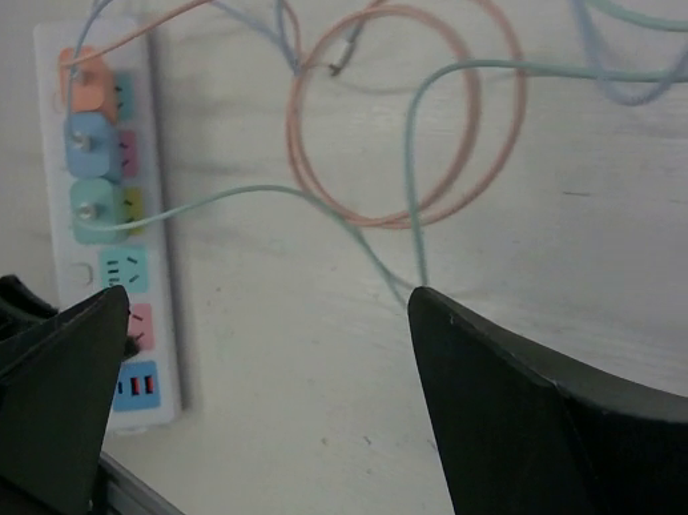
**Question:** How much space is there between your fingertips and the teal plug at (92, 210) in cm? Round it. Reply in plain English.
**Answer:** Distance from the fingertips to the teal plug at (92, 210): 23 centimetres.

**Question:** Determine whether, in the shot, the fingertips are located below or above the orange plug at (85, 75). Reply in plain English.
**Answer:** The fingertips appear below the orange plug at (85, 75) in the shot.

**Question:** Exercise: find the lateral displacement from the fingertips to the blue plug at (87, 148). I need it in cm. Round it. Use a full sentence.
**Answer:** The lateral offset of the blue plug at (87, 148) from the gripper fingertips is 12 centimetres to the left.

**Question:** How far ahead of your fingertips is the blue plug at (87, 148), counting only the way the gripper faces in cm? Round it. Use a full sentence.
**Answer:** The approach depth from the fingertips to the blue plug at (87, 148) is about 18 centimetres.

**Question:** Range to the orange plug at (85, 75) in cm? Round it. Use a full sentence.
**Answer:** The photo places the orange plug at (85, 75) at a depth of 34 centimetres.

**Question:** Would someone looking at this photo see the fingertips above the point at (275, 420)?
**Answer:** Yes.

